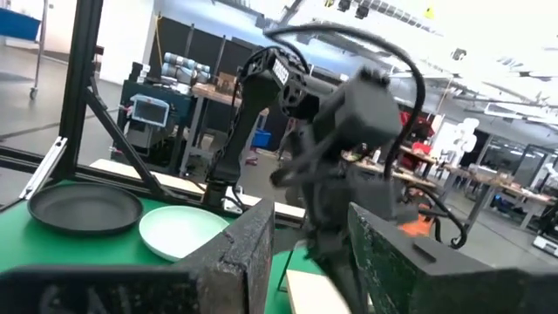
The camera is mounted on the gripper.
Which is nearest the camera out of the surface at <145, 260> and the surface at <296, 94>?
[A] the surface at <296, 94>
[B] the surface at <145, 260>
[A] the surface at <296, 94>
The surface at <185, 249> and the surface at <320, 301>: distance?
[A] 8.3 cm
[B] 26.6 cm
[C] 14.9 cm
[B] 26.6 cm
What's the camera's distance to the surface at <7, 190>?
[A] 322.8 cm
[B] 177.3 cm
[B] 177.3 cm
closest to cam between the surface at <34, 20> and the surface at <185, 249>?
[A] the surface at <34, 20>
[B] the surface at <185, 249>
[B] the surface at <185, 249>
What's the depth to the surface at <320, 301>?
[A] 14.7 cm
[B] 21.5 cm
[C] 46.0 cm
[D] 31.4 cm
[C] 46.0 cm
